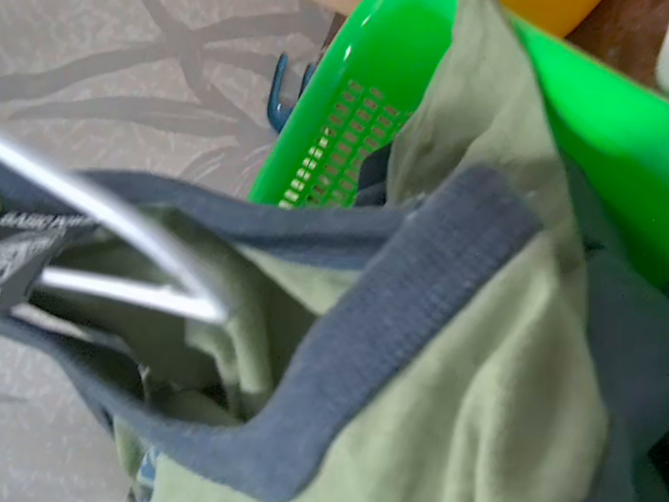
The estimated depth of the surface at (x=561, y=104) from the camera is 18.0cm.
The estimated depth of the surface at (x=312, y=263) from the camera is 15.7cm.
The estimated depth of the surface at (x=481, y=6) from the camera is 21.5cm.
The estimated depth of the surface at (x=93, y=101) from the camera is 73.2cm.
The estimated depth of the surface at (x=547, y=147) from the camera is 18.1cm.
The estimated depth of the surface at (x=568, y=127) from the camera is 18.0cm.
